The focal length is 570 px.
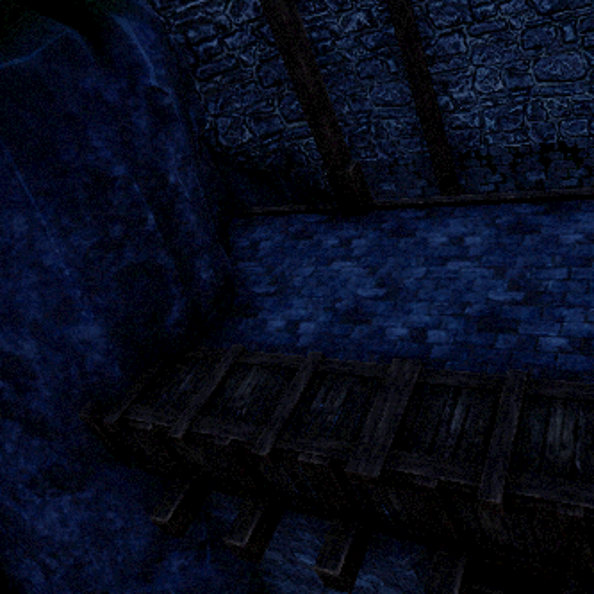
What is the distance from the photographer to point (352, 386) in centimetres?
543

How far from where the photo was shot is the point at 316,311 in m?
6.49

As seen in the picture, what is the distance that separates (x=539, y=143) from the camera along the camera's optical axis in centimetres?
929

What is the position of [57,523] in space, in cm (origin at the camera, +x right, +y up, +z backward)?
(-275, -259, -758)

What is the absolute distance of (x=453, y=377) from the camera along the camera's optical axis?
497 centimetres

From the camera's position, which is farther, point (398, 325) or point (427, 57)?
point (427, 57)

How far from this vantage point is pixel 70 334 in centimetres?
669

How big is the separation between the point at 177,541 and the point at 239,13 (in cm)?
736

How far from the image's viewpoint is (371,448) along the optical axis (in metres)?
4.73

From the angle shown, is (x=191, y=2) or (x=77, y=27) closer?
(x=77, y=27)

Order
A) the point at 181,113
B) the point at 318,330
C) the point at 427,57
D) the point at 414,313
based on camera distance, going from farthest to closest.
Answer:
the point at 427,57 → the point at 181,113 → the point at 318,330 → the point at 414,313

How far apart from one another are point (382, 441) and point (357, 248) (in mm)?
2960

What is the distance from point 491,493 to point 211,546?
4355 mm

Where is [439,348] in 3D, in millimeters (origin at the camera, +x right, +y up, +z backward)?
(1358, -456, -5334)

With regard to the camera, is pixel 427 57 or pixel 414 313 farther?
pixel 427 57

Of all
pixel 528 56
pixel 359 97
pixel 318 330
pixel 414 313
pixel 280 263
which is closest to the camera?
pixel 414 313

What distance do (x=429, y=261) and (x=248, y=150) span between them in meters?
4.81

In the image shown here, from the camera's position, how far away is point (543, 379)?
4584 mm

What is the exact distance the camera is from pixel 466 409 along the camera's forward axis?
473cm

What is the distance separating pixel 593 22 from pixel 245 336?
6736 mm

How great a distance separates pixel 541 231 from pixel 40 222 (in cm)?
539

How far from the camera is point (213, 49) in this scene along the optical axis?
29.2ft

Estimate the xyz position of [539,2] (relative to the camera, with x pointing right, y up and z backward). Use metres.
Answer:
(3.67, 4.44, -7.73)
